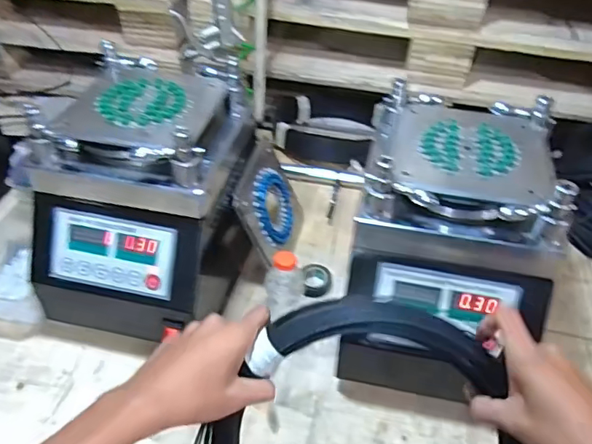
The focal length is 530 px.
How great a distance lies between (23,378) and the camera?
0.686 meters

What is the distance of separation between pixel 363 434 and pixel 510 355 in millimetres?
268

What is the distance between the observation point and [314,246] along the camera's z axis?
2.901 ft

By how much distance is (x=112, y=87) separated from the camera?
675 mm

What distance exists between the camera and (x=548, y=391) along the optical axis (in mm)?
398

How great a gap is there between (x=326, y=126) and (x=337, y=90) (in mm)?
83

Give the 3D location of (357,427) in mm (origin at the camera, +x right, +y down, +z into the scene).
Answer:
(75, 250, 638)

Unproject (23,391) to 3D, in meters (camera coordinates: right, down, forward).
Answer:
(-0.338, 0.211, 0.664)

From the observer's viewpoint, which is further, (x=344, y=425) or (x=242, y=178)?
(x=242, y=178)

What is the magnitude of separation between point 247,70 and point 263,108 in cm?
9.6

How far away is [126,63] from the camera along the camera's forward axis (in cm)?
74.6

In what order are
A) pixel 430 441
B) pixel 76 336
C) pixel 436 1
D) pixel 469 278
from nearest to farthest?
1. pixel 469 278
2. pixel 430 441
3. pixel 76 336
4. pixel 436 1

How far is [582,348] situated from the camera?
0.713m

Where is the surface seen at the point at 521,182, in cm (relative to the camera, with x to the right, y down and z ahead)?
(23.7, -4.1, 54.6)

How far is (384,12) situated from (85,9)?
802 mm

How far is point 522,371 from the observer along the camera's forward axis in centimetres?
41.4

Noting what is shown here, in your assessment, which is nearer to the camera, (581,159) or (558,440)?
(558,440)

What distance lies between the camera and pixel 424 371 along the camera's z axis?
2.130 feet

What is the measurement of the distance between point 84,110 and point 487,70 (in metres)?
0.856

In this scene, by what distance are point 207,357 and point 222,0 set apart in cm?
48.9

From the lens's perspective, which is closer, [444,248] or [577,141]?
[444,248]

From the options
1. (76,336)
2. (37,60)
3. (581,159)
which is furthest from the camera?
(37,60)

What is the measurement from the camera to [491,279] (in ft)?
1.854
